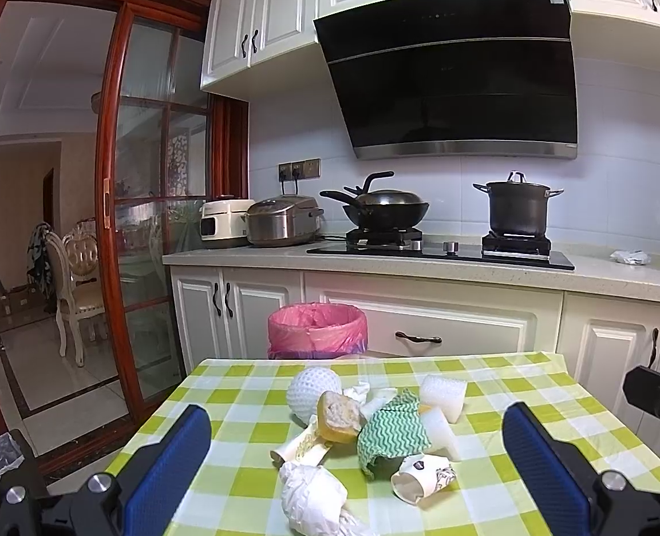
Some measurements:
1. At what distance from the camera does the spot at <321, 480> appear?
0.30 m
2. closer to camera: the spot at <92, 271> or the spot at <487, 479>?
the spot at <487, 479>
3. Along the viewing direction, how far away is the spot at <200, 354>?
1.46 m
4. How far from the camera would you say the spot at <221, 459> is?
0.42 m
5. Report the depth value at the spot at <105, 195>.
1.29 m
